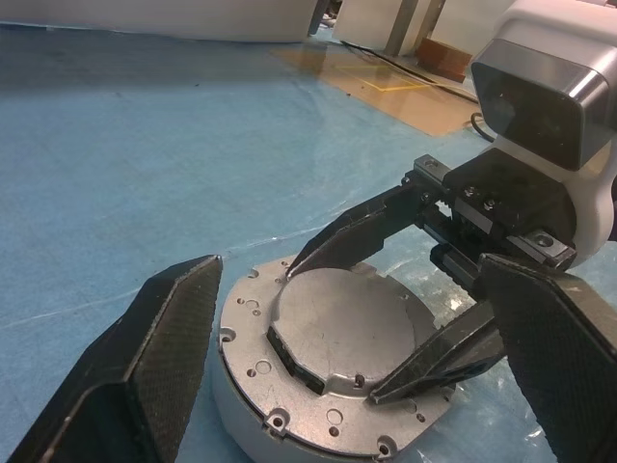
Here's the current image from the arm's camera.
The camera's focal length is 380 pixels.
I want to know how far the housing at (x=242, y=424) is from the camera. about 12.3 cm
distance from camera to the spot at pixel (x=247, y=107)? about 42.7 cm
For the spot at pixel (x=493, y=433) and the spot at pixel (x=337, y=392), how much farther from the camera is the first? about 3.9 cm
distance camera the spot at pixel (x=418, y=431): about 12.1 cm
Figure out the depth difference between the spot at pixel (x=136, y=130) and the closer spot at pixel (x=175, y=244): about 10.1 cm
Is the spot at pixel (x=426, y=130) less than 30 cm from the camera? no
